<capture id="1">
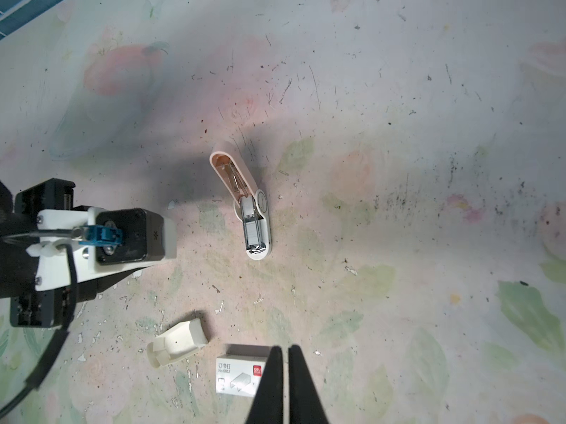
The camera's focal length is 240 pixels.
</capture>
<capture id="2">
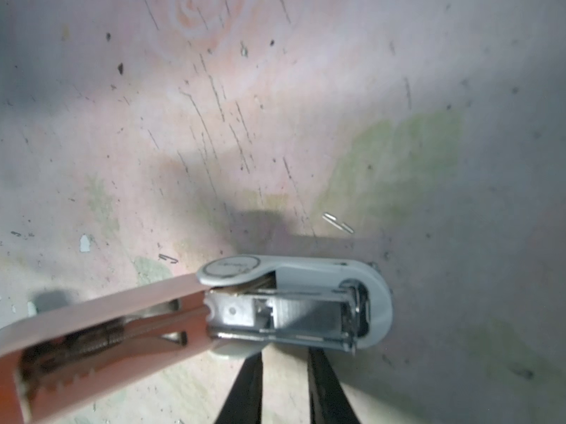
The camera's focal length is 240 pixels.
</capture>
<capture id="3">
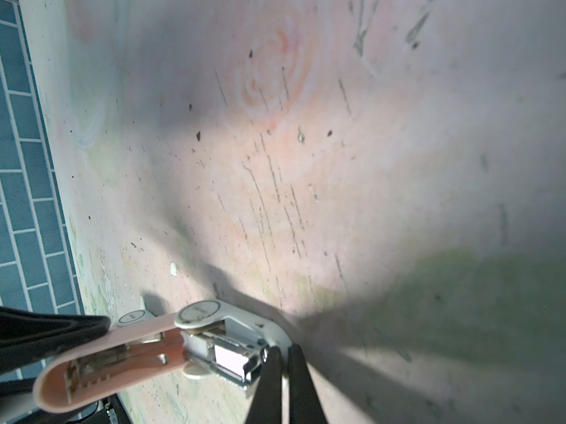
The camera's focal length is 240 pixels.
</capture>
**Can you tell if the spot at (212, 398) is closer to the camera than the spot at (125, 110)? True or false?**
True.

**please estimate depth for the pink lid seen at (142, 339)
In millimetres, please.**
Roughly 111 mm.

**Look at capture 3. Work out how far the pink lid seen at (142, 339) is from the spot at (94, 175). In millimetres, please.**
Roughly 258 mm.

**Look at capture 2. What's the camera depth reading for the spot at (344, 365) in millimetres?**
Roughly 89 mm.

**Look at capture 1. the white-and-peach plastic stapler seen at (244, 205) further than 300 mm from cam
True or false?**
False.

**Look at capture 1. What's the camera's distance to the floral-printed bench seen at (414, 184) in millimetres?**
Roughly 212 mm.

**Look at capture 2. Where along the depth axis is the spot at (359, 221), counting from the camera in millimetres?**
Roughly 81 mm.

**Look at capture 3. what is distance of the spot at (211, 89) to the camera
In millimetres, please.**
Roughly 112 mm.

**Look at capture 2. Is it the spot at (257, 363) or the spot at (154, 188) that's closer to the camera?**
The spot at (257, 363).

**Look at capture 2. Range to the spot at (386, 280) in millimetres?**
Roughly 80 mm.

